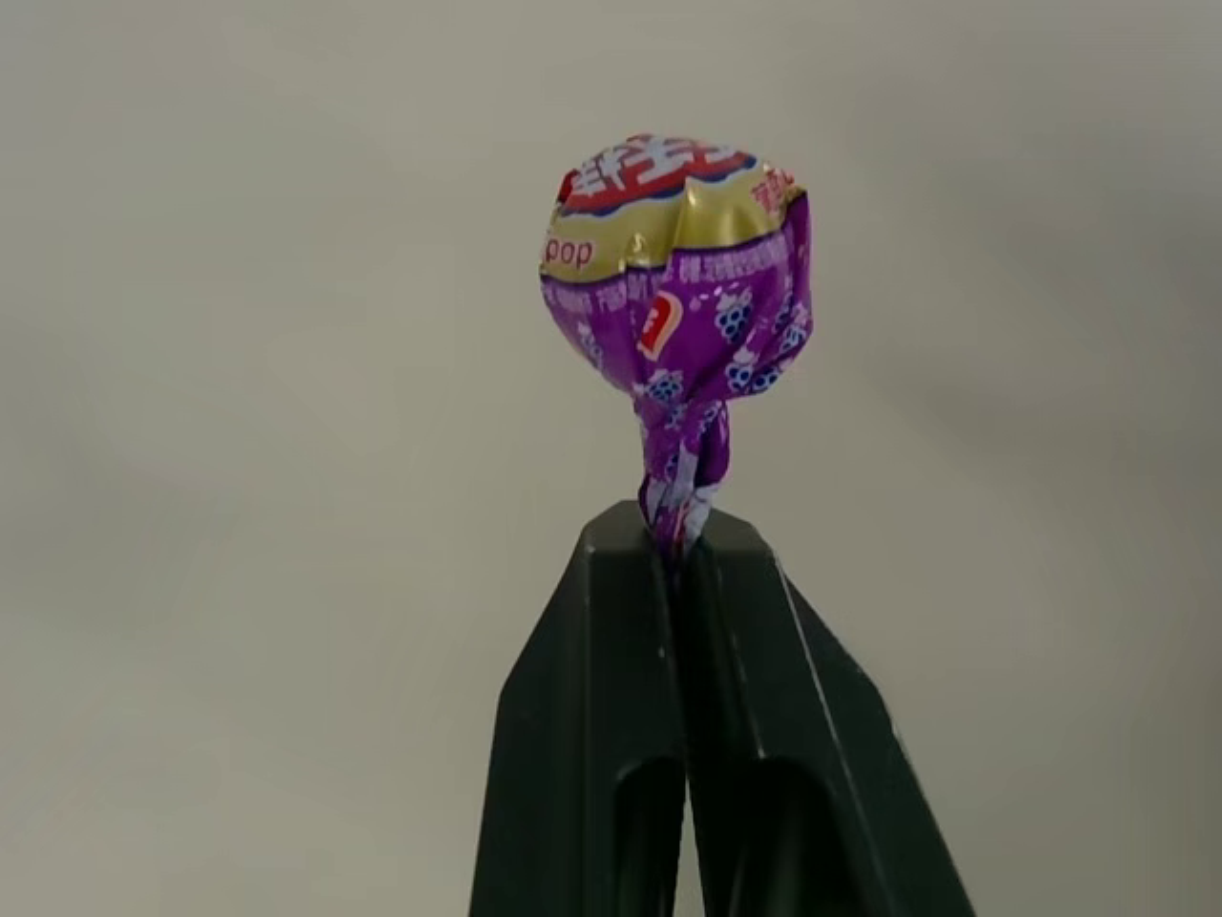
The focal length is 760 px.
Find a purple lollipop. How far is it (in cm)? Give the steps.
Location: (671, 268)
Edge pixels: (599, 369), (810, 271)
Size in pixels = sqrt((810 - 599)^2 + (369 - 271)^2) = 233 px
Physical size: about 2.5 cm
Depth = focal length * physical size / size in pixels = 760 * 2.5 / 233 = 8.2 cm
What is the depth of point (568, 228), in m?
0.082
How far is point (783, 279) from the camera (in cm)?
7.7
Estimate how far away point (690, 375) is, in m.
0.077
